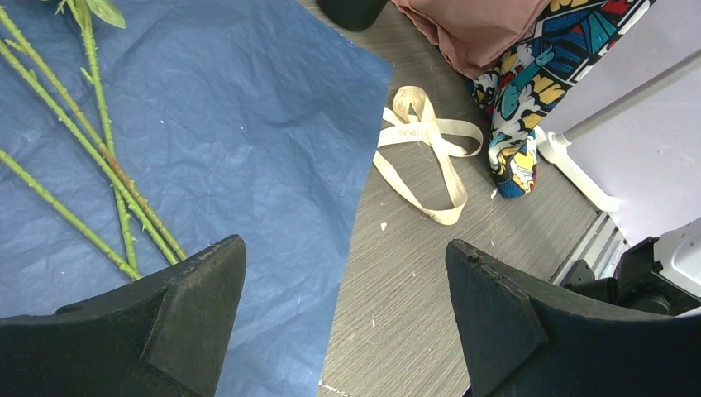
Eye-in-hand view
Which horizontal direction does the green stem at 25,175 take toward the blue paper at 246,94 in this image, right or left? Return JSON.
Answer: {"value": "right"}
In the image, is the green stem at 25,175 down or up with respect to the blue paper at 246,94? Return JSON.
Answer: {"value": "down"}
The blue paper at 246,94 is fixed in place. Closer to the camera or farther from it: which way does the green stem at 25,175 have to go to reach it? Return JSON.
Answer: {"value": "farther"}
